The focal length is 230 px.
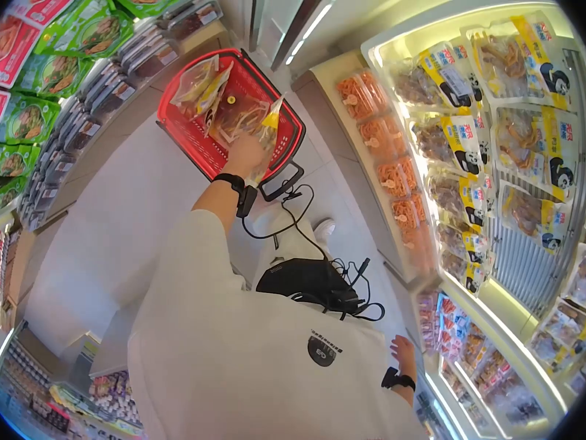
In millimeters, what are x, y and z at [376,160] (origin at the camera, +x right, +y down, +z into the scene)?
(326, -230, 817)

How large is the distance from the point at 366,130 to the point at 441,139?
27.9 centimetres

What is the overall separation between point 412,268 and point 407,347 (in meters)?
0.692

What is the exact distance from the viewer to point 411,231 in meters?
0.962

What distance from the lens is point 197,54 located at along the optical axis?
63.2cm

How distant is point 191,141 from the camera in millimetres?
734

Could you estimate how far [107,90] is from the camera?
0.459 meters

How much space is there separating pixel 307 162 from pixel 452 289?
3.653ft

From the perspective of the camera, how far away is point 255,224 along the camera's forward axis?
32.63 inches

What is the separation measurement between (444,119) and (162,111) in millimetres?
907

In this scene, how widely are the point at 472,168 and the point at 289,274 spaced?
0.634 metres

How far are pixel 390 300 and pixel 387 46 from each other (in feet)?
6.089

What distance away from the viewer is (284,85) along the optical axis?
1.053 meters

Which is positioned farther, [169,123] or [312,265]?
[169,123]

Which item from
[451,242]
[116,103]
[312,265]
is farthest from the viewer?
[451,242]

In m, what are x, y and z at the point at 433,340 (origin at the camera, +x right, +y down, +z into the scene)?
(1.298, 1.109, 1.559)

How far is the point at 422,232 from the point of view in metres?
0.947

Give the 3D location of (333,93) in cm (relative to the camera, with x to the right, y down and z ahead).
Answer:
(14.9, -44.9, 70.9)

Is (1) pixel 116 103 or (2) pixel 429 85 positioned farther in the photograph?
(1) pixel 116 103

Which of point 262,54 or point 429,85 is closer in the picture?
point 429,85

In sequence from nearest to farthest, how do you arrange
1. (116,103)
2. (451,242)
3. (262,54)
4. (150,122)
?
(116,103), (451,242), (262,54), (150,122)

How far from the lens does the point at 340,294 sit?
39.6cm

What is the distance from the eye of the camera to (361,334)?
0.956 feet
